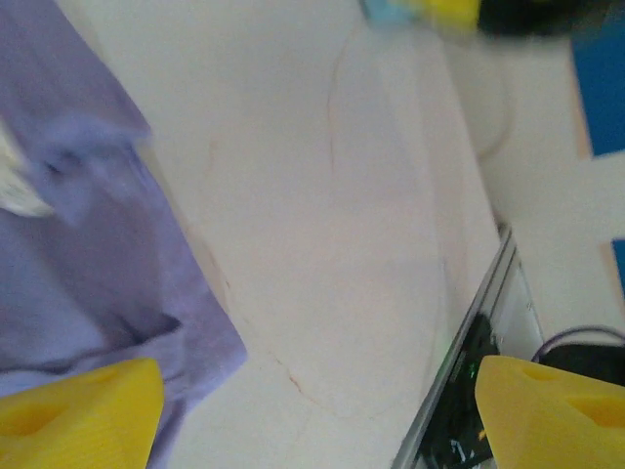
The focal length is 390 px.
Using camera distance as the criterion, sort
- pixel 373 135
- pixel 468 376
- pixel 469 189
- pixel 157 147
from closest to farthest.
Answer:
pixel 157 147
pixel 373 135
pixel 468 376
pixel 469 189

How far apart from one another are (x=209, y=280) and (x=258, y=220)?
49 mm

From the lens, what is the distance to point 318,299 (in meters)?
0.26

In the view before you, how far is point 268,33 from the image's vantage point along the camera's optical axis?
0.841ft

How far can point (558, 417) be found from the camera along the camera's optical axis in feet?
0.21

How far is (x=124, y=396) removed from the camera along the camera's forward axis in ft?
0.26

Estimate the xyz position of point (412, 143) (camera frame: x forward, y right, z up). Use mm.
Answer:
(395, 102, 93)

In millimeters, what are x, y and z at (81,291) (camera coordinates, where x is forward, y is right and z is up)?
(153, -93, -23)

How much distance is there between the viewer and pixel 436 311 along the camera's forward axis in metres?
0.38

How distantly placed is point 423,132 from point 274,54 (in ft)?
0.71

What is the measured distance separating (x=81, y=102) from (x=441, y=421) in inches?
14.37

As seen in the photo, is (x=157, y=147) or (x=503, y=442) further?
(x=157, y=147)

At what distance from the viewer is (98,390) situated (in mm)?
74

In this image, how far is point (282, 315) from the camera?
0.23 metres

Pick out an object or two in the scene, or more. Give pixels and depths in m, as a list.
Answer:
- shirt (78, 244): 0.154 m

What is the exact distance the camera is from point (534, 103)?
1.674ft

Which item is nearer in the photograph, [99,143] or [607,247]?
[99,143]

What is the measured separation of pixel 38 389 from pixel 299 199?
7.66 inches
